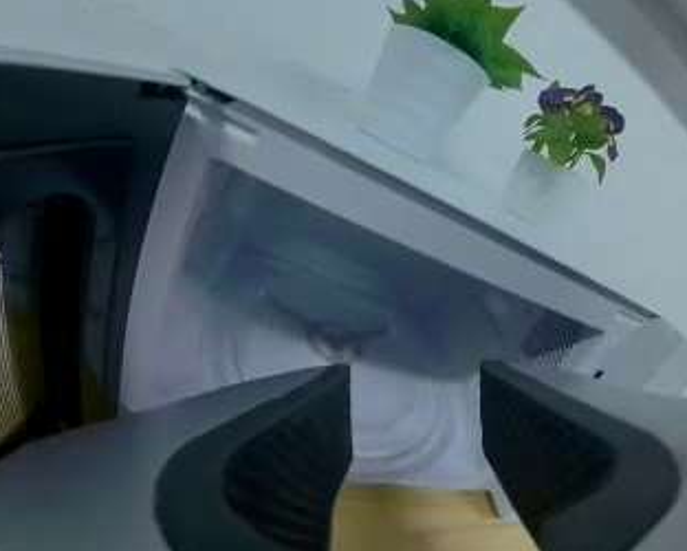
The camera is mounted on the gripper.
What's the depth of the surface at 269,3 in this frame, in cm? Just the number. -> 35.0
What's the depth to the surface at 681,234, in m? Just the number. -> 0.498
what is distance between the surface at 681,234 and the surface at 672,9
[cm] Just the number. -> 48.0
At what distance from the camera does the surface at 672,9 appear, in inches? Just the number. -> 10.9
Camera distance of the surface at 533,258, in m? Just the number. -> 0.168
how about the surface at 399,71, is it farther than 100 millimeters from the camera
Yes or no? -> yes
